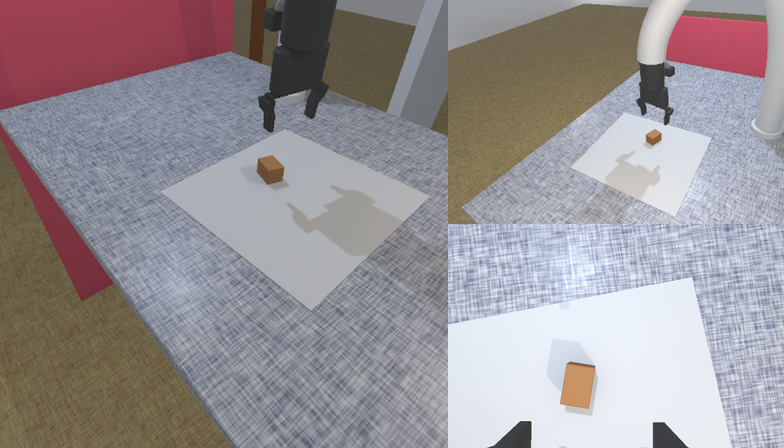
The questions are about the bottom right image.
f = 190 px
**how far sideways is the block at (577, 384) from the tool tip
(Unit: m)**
left by 0.016 meters

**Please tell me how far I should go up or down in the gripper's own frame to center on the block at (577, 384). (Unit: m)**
up by 0.011 meters

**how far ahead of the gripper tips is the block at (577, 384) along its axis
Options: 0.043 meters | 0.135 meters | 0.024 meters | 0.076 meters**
0.076 meters

